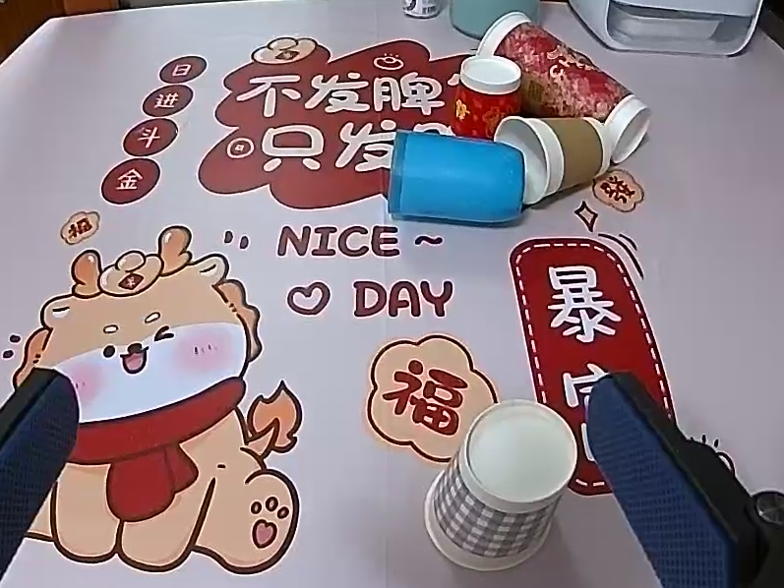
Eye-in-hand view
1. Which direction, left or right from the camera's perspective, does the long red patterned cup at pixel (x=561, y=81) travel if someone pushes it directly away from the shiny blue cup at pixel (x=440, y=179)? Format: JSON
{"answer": "right"}
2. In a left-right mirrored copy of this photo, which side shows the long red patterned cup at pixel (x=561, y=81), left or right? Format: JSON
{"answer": "left"}
